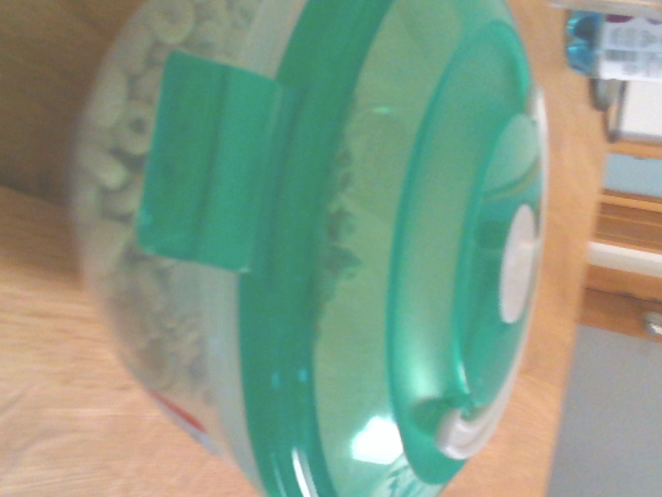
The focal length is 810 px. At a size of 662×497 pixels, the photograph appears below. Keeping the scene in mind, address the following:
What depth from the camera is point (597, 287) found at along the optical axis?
3.121 meters

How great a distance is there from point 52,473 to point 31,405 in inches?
1.09

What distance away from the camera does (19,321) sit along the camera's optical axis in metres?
0.232

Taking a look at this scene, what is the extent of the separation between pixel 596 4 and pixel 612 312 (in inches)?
101.88

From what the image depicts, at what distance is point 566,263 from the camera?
92.2 cm

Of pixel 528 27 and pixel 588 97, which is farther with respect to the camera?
pixel 588 97

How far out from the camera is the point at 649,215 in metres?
2.852

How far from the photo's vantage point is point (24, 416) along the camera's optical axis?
24.0 centimetres

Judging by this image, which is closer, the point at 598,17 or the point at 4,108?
the point at 4,108

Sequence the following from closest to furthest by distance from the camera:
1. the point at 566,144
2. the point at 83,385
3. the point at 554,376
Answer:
the point at 83,385
the point at 566,144
the point at 554,376

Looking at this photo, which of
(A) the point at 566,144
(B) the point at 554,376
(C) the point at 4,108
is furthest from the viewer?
(B) the point at 554,376

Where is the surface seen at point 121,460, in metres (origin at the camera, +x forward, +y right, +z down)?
(0.285, -0.073, 0.074)

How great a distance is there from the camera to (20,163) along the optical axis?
22.0 centimetres

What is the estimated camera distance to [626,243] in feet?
9.425

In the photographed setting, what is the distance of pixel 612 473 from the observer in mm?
2783

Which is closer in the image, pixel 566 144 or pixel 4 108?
pixel 4 108

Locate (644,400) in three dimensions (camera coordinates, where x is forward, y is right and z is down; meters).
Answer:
(2.880, 1.086, 0.527)

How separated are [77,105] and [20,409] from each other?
0.091 m

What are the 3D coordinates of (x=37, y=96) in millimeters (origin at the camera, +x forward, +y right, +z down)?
(221, -81, -42)

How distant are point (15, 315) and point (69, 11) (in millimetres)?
87

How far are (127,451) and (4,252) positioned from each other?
9.7cm

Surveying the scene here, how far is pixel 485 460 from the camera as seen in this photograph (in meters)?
0.747

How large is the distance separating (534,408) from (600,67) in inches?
14.83
